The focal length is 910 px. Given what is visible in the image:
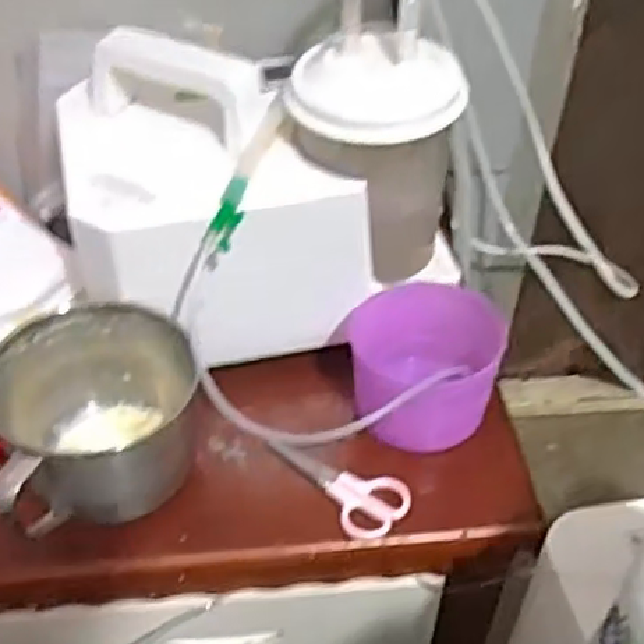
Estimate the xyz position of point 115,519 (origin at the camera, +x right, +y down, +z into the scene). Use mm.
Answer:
(-142, 135, 603)

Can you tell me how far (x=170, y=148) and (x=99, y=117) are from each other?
7.0cm

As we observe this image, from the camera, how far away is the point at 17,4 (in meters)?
0.804

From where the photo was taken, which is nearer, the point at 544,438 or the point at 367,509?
the point at 367,509

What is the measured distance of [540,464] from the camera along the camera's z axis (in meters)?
1.235

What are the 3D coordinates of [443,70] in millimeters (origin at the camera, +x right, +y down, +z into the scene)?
(80, -165, 645)

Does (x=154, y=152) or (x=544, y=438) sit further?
(x=544, y=438)

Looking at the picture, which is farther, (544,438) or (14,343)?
(544,438)

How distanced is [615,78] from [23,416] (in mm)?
768

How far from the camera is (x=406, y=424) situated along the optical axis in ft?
2.208

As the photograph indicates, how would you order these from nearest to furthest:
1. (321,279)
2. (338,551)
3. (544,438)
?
1. (338,551)
2. (321,279)
3. (544,438)

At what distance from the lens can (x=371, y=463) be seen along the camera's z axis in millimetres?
673

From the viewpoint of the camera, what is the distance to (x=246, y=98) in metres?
0.636

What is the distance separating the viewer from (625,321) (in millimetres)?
1206

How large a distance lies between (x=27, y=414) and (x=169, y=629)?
0.195m

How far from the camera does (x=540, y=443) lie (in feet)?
4.063

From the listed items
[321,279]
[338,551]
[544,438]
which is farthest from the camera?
[544,438]

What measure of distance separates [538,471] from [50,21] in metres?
0.817

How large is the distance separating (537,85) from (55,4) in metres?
0.420

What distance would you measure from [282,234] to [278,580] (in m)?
0.240

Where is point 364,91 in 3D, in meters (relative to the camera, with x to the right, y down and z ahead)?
(0.027, -0.152, 0.642)

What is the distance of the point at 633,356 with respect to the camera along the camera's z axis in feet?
4.038

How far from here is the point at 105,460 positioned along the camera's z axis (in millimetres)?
588
